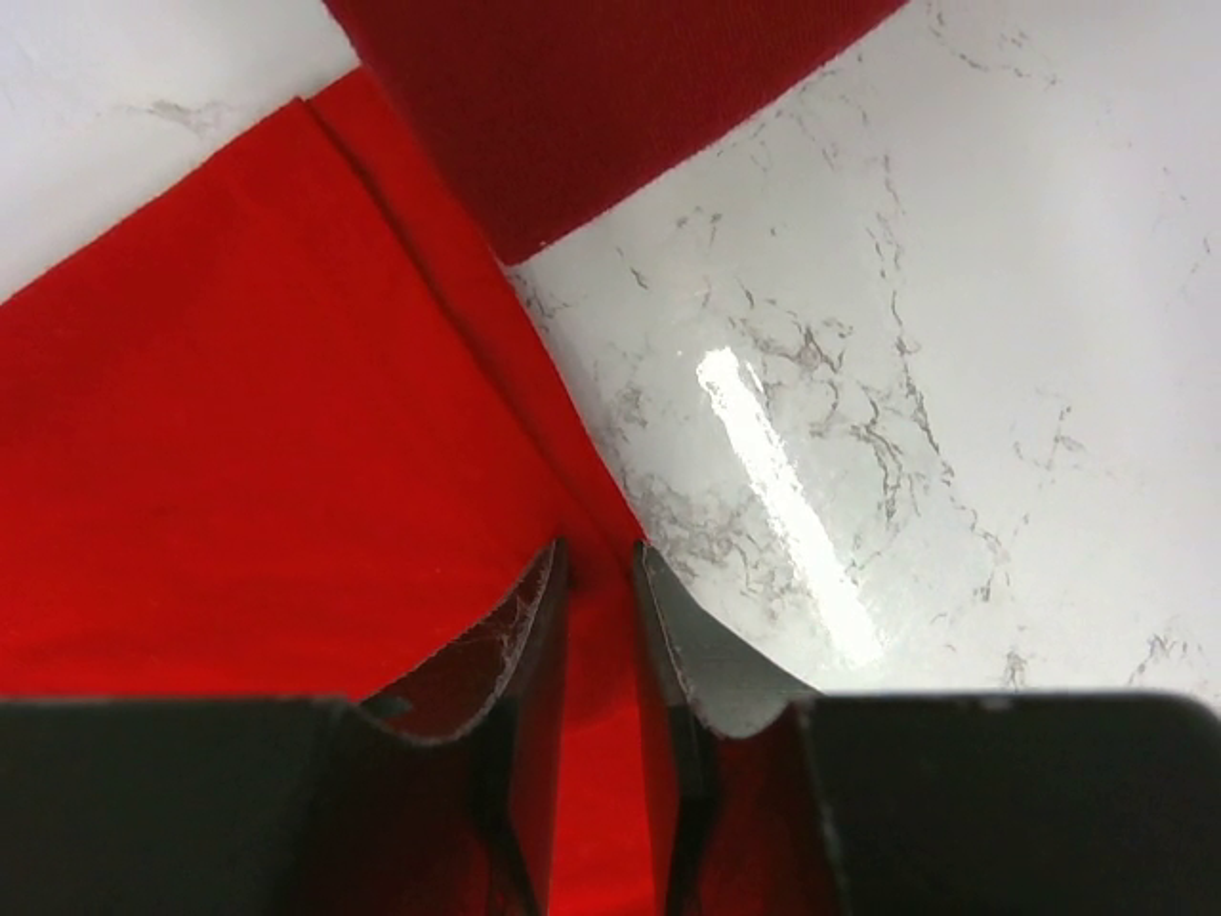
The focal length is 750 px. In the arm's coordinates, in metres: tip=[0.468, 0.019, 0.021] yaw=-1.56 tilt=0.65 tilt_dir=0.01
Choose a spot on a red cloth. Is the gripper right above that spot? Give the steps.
Red cloth: pixel (554, 105)
Spot straight below the gripper: (597, 556)
Error right in the image ≈ -0.004 m
Error up in the image ≈ 0.076 m
Image right, in the arm's axes = (cos(yaw), sin(yaw)) = (cos(-1.56), sin(-1.56)) = (0.011, -1.000)
Image up, in the arm's axes = (-sin(yaw), cos(yaw)) = (1.000, 0.011)
Move = error right · image right + error up · image up = -0.004 · (0.011, -1.000) + 0.076 · (1.000, 0.011) = (0.076, 0.005) m
New position = tip + move = (0.468, 0.019) + (0.076, 0.005) = (0.544, 0.024) m
Length of the move = √(0.076² + 0.005²) = 0.076 m
Lined up (within 0.02 m)? 0.076 ≥ 0.02, so no
